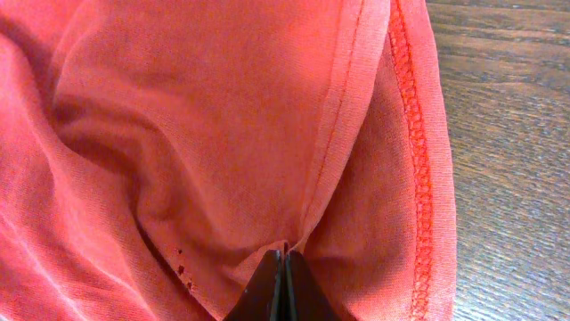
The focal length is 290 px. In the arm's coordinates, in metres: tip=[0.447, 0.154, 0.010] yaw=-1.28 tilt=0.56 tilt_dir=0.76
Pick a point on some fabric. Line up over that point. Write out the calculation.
Fabric: at (224, 129)
Going straight down, the gripper lands at: (291, 256)
Offset right in the image ≈ -0.028 m
Offset up in the image ≈ 0.048 m
Image right, in the arm's axes = (cos(yaw), sin(yaw)) = (cos(-1.28), sin(-1.28)) = (0.287, -0.958)
Image up, in the arm's axes = (-sin(yaw), cos(yaw)) = (0.958, 0.287)
Move = offset right × image right + offset up × image up = -0.028 × (0.287, -0.958) + 0.048 × (0.958, 0.287) = (0.038, 0.041) m
Goal = tip + move = (0.447, 0.154) + (0.038, 0.041) = (0.485, 0.195) m
Distance to move = √(0.038² + 0.041²) = 0.056 m
Lined up before moving (within 0.02 m)? 0.056 ≥ 0.02, so no
